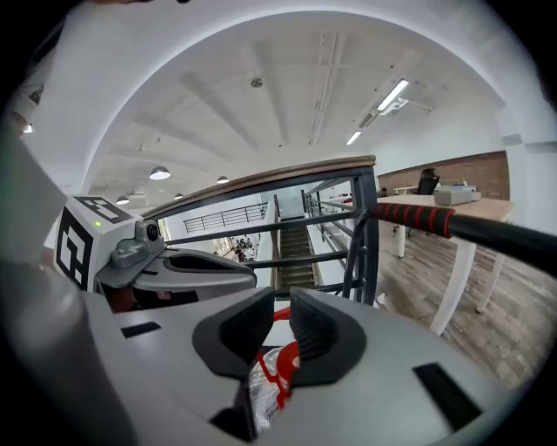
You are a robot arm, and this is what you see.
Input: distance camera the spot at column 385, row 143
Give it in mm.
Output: 3838
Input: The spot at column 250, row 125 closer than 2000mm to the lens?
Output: No
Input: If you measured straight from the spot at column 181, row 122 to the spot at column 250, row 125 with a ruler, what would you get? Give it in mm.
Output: 2165
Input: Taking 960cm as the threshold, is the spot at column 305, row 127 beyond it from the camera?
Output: No
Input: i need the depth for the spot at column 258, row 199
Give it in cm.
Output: 675.0
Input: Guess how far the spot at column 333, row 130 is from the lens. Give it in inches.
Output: 170.3
